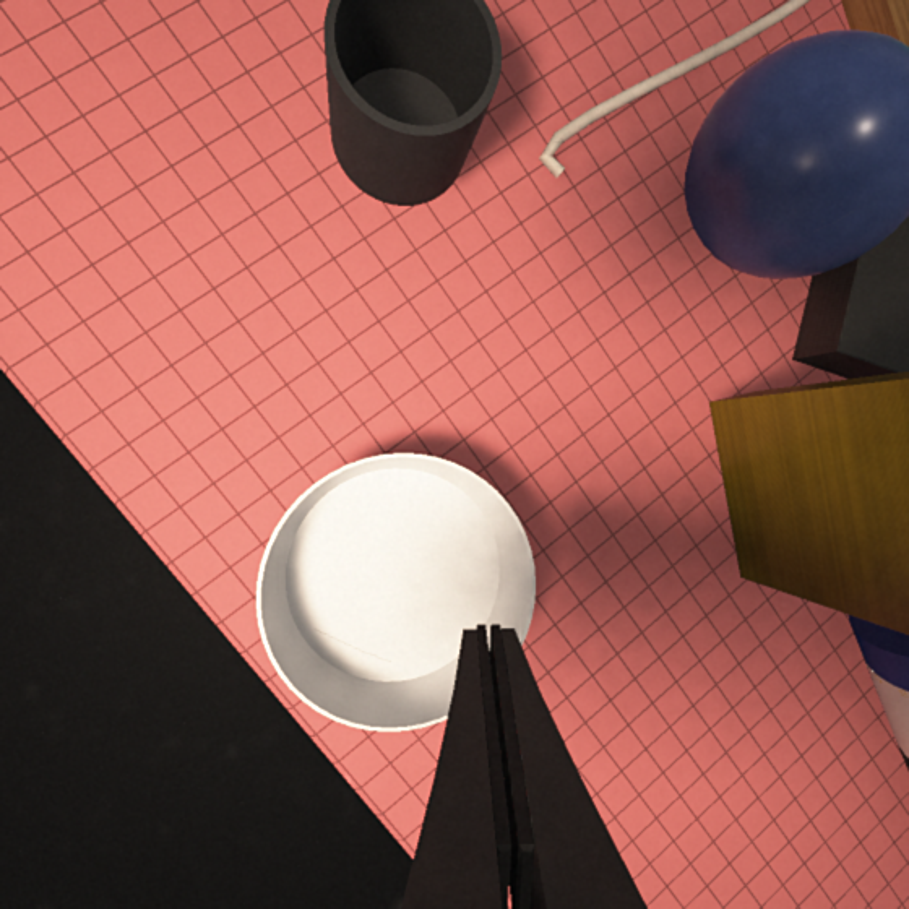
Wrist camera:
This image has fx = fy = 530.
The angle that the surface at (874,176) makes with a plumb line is 54°.
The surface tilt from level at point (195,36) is 0°.
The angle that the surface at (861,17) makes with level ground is 90°.
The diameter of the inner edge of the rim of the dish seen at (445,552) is 0.079 m.
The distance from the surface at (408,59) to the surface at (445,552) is 0.157 m.
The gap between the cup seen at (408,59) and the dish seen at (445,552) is 0.081 m.
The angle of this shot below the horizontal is 79°.
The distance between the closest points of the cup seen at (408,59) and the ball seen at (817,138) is 0.067 m.
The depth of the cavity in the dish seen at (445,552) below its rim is 0.021 m.
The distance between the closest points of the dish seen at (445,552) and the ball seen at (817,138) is 0.105 m.
